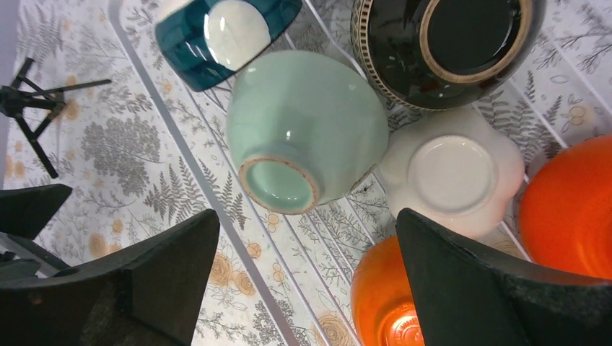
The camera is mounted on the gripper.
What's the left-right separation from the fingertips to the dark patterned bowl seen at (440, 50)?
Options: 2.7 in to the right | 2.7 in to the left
2.7 in to the right
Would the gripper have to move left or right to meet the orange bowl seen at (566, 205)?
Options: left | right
right
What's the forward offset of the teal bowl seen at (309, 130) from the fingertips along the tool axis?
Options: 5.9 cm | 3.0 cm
5.9 cm
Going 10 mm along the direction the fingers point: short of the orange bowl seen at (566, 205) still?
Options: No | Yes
Yes
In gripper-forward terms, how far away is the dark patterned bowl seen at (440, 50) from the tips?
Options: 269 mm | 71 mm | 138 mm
71 mm
